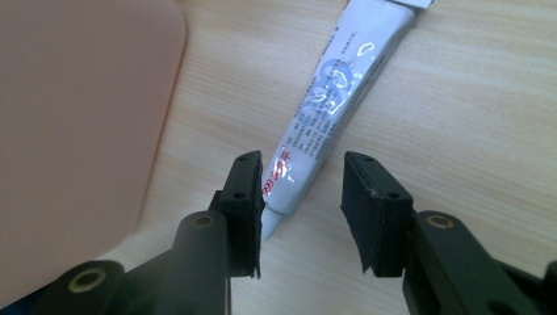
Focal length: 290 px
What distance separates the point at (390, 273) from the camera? Maybe 76 millimeters.
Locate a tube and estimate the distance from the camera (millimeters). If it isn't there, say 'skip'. (335, 92), 125 millimeters
